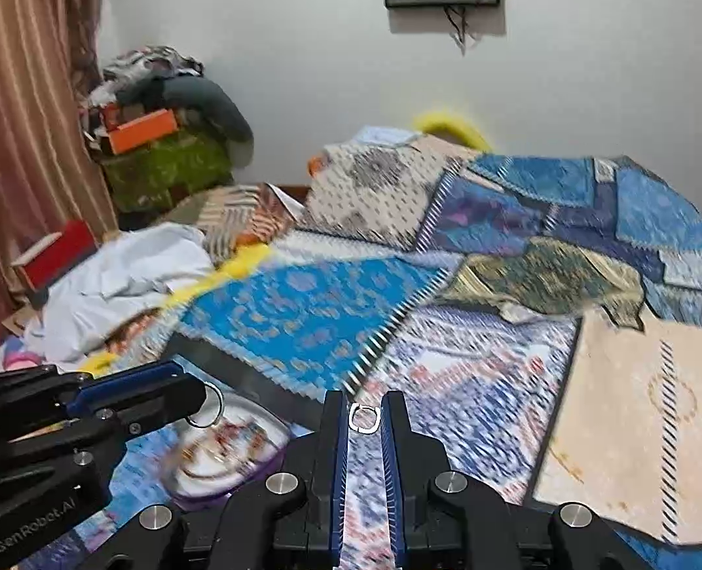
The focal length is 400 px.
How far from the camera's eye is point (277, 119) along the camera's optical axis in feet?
5.487

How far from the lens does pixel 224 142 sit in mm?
1777

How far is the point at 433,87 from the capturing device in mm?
1359

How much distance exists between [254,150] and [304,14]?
0.697 meters

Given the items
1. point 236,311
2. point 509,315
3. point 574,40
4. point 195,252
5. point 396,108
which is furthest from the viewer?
point 396,108

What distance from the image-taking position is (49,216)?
146.8 centimetres

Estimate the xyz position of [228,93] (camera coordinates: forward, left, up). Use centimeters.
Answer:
(167.5, 56.8, 89.3)

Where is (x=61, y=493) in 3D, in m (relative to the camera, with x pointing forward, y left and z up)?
(0.080, 0.081, -0.057)

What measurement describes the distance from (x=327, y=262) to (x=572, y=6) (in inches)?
50.89

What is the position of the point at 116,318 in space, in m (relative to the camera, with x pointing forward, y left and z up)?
(0.704, 0.463, -0.061)

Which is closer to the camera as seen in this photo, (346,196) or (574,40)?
(346,196)

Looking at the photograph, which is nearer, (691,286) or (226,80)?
(691,286)

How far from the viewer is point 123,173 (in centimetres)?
152.1

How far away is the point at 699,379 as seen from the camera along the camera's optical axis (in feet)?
0.852

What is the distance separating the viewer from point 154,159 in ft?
4.702

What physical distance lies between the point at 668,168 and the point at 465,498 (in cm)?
164.7

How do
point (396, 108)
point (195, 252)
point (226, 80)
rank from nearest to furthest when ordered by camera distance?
1. point (195, 252)
2. point (396, 108)
3. point (226, 80)

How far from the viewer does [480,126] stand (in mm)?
1379

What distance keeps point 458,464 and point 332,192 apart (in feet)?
1.865

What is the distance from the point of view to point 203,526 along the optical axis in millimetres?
67

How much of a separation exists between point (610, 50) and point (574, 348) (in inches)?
52.13

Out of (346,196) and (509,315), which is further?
(346,196)

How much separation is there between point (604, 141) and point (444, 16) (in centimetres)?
72.9
